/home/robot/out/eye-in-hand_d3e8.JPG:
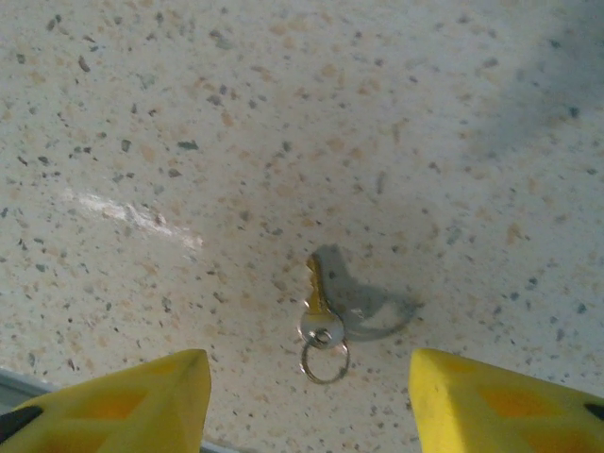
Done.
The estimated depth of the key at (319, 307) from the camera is 11.4 centimetres.
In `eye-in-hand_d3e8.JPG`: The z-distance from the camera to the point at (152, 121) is 10.1 centimetres.
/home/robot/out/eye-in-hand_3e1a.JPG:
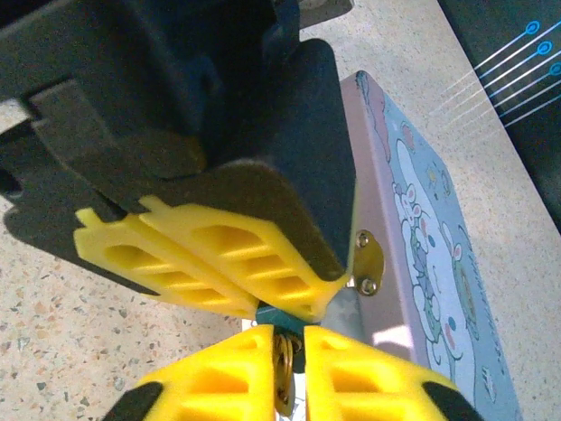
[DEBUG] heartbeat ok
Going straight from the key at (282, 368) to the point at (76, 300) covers 11.7 centimetres.
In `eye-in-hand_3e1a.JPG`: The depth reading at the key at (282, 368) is 8.7 centimetres.
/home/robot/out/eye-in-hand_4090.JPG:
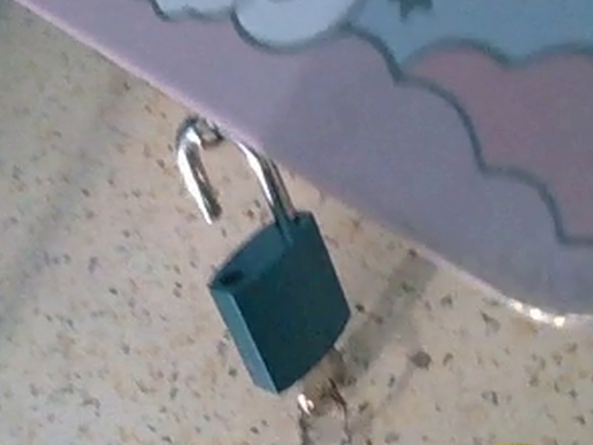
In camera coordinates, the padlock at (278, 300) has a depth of 14.1 centimetres.
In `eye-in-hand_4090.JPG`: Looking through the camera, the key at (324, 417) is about 16.6 centimetres away.
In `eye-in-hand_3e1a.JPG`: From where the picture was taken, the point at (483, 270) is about 34.7 centimetres away.
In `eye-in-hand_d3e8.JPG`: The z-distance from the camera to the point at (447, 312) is 11.3 centimetres.
